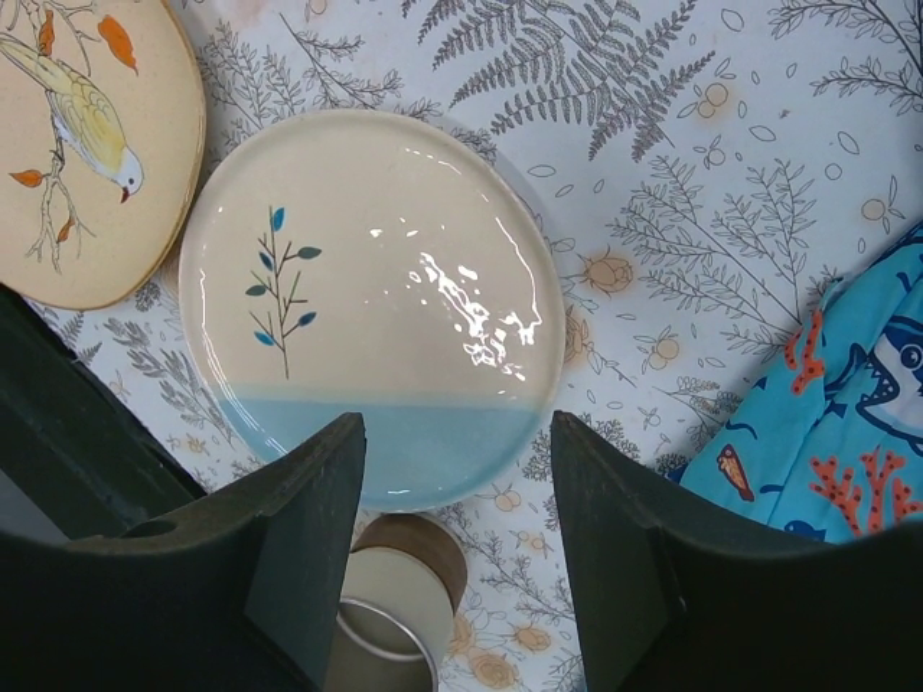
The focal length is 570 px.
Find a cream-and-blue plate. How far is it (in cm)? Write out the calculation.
Pixel: (375, 289)
Opposite edges: (192, 217), (554, 393)
Apparent span = √((554 - 192)² + (393 - 217)²) = 403 px
Real span ≈ 20.6 cm
Distance from the camera = focal length · real span / apparent span = 570 · 20.6 / 403 = 29.1 cm
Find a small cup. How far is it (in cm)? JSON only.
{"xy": [397, 606], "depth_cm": 25.6}
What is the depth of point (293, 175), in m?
0.278
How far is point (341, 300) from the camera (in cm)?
29.2
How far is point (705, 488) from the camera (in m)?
0.246
